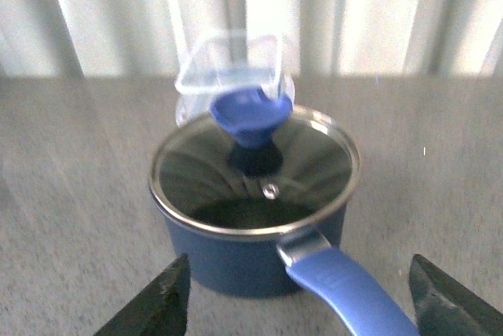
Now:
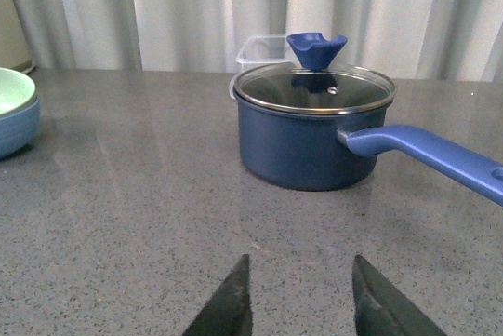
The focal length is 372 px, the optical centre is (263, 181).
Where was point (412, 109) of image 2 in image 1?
[394, 130]
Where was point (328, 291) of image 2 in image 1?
out of view
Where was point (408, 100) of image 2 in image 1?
[391, 114]
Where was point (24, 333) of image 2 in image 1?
out of view
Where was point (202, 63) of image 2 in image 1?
[152, 62]
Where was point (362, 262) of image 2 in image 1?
on the gripper
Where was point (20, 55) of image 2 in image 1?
out of view
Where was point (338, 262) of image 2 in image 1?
out of view
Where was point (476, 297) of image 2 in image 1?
out of view
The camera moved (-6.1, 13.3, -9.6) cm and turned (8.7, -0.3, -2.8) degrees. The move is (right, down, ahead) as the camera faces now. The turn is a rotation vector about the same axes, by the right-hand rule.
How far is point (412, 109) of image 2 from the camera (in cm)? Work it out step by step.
In image 1: (394, 130)
Lens distortion: small
Without the rotation = (394, 130) rotated by (-8.7, 0.3, 2.8) degrees = (396, 193)
Parallax in y = 193 - 109 = 84 px
Pixels from centre = 193 - 181 = 12 px
Depth = (focal length * move down - pixels from centre * move ahead) / parallax = (372 * 13.3 - 12 * (-9.6)) / 84 = (4947.6 - (-115.2)) / 84 = 5062.8 / 84 = 60.3 cm
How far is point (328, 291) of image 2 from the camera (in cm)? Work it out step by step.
In image 1: out of view, so can't triangulate
Estimated depth ≈ 26.8 cm
